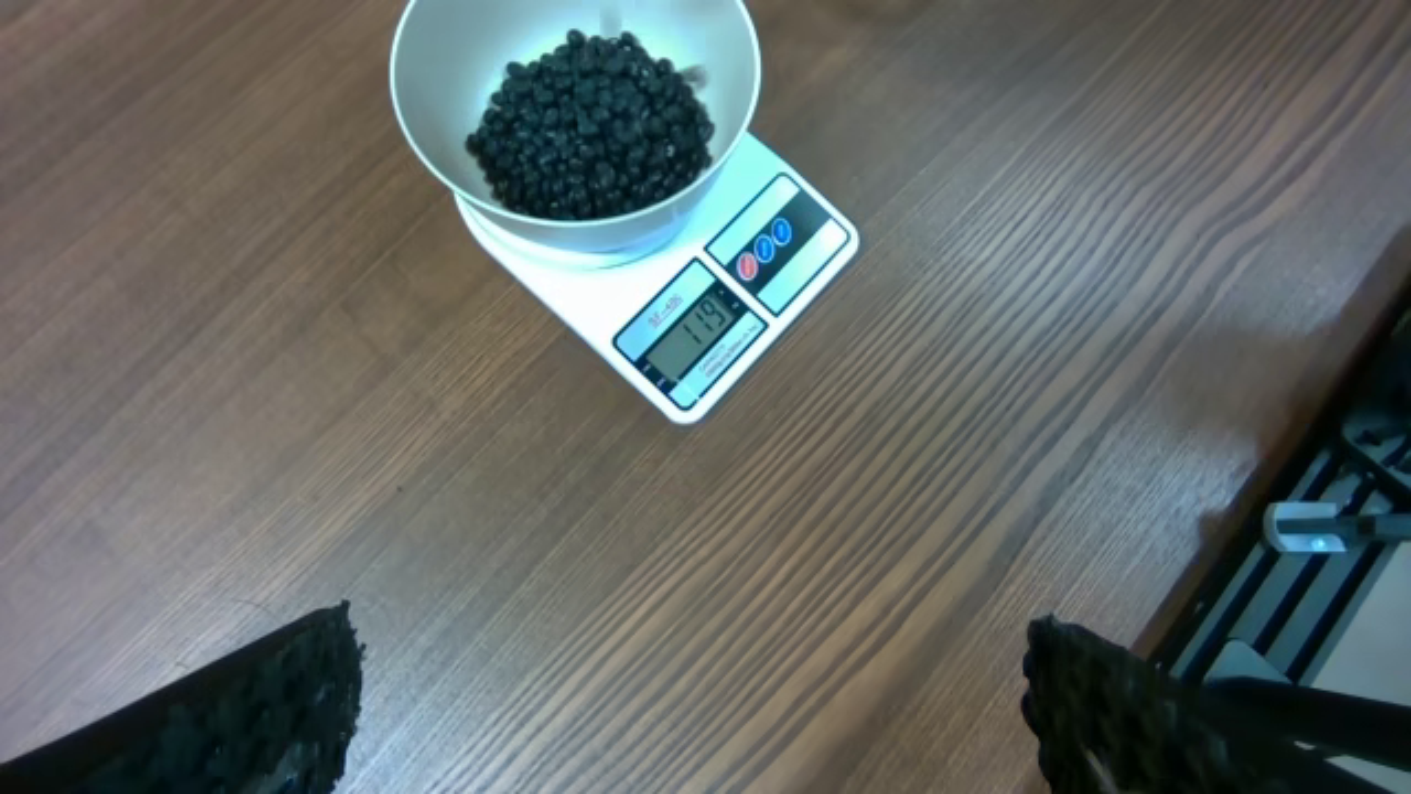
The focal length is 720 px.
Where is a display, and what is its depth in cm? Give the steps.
Location: (693, 334)
Edge pixels: (659, 370), (724, 303)
Size in the image = sqrt((724 - 659)^2 + (370 - 303)^2) = 93 px
Physical size: about 5.0 cm
Depth = focal length * physical size / size in the image = 720 * 5.0 / 93 = 38.7 cm
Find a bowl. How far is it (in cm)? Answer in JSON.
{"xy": [464, 36], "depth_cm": 35.2}
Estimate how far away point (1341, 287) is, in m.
0.429
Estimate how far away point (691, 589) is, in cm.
36.9
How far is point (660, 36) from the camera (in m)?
0.385
